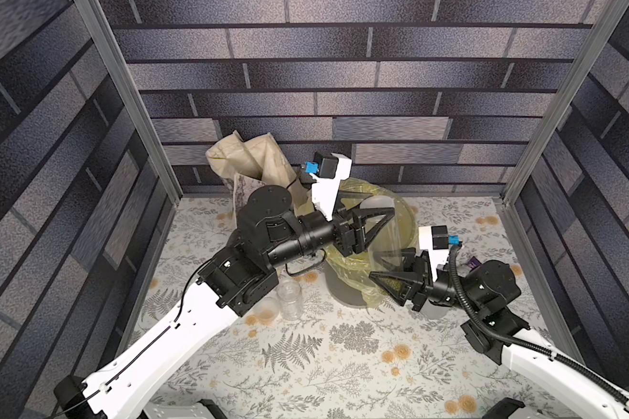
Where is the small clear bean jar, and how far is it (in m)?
(292, 306), 0.939 m
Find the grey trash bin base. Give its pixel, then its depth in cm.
(354, 294), 72.5 cm
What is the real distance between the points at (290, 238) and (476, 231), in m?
0.860
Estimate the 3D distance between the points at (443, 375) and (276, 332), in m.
0.433
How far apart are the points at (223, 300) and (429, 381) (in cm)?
62.3
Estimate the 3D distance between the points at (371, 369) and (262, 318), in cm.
31.4
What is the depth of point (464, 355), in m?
0.879
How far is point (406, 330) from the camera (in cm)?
92.1
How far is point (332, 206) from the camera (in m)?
0.494
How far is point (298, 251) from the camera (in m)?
0.499
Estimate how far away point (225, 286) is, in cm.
44.6
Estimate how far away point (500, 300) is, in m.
0.528
